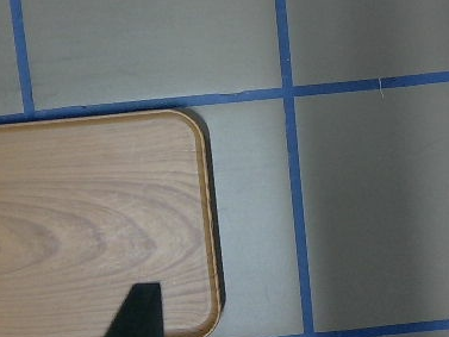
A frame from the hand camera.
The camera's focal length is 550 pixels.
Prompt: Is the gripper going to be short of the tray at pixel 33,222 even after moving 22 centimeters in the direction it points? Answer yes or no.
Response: yes

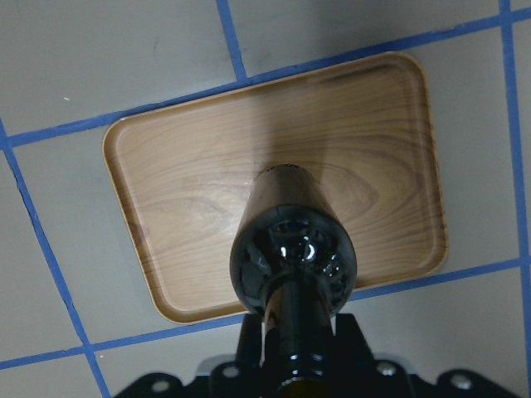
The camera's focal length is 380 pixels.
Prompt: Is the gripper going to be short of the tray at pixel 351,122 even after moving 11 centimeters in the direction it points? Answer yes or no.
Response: yes

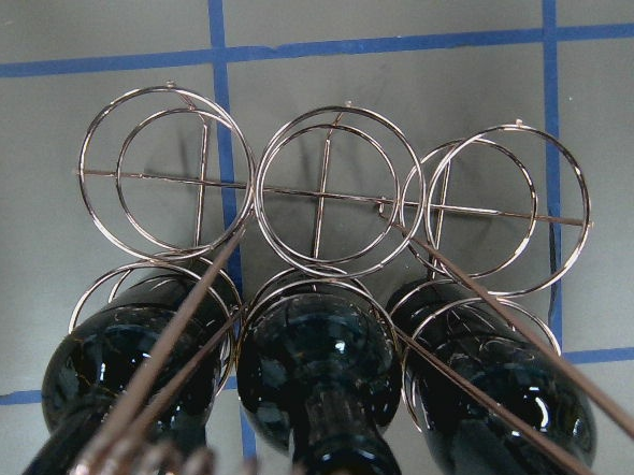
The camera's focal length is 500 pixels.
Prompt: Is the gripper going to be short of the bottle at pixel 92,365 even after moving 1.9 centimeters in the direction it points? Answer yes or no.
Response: yes

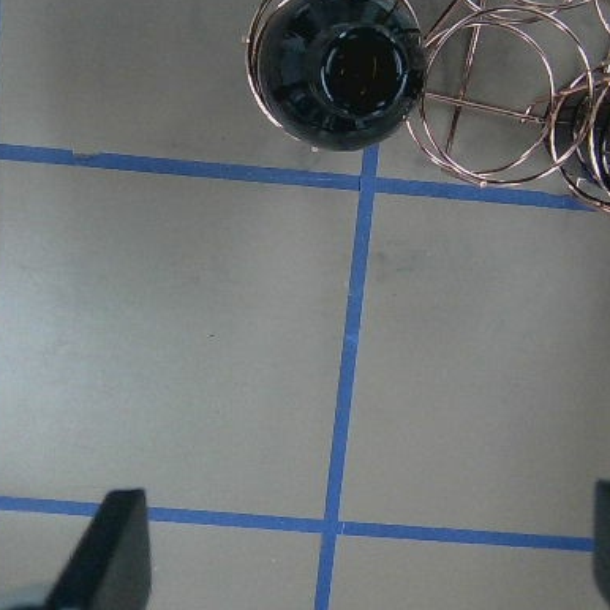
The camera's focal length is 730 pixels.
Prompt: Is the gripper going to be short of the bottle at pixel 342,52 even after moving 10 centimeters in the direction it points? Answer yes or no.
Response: no

